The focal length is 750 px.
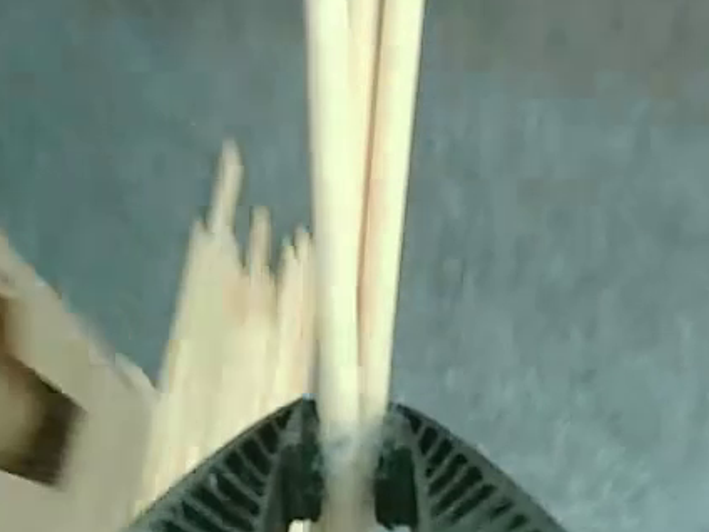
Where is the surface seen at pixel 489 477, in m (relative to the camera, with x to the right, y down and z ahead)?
(0.019, 0.030, 0.107)

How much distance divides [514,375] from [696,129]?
0.141 meters

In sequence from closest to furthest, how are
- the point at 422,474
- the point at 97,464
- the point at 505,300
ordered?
the point at 422,474, the point at 97,464, the point at 505,300

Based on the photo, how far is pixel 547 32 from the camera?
0.342m

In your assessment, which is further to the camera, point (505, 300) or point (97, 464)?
point (505, 300)

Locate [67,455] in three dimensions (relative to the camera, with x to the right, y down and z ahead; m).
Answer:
(-0.076, 0.050, 0.205)

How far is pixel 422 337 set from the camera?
284mm

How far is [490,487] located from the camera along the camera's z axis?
10.5 centimetres

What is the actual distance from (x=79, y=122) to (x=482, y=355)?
0.191m

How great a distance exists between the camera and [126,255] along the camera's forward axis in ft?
0.982

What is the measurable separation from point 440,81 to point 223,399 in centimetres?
16.5

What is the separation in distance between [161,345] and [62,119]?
11.0cm

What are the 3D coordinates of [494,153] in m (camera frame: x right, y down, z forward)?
(0.059, -0.048, 0.317)

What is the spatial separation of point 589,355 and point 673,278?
4.9cm

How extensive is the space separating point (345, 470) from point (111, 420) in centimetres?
12.8

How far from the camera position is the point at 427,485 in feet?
0.349

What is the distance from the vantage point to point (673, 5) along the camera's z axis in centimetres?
34.9

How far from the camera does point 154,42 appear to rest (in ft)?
1.114

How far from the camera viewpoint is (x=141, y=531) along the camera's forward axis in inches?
3.79

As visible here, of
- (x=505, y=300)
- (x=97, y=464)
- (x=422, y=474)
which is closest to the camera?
(x=422, y=474)

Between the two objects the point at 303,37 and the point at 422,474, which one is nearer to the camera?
the point at 422,474

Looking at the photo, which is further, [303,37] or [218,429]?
[303,37]

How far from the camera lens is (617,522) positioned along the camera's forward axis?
25.4 cm
